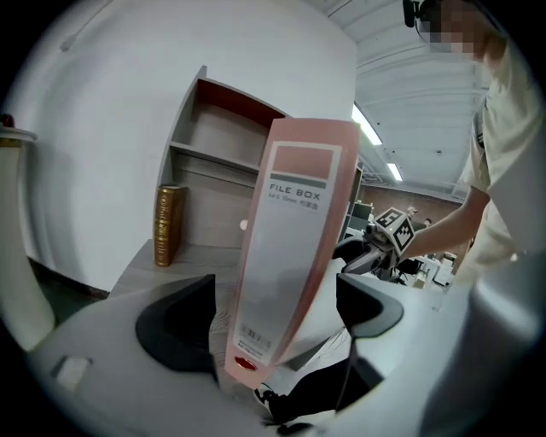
The spot at (x=213, y=186) sits 17.6 inches from the camera.
From the look of it, the spot at (x=211, y=145) is 15.9 inches from the camera.
From the camera's viewpoint, the closer of the spot at (x=332, y=289) and the spot at (x=392, y=197) is the spot at (x=332, y=289).
The Euclidean distance from the spot at (x=332, y=289) to the spot at (x=230, y=262) measures 15.1 inches.
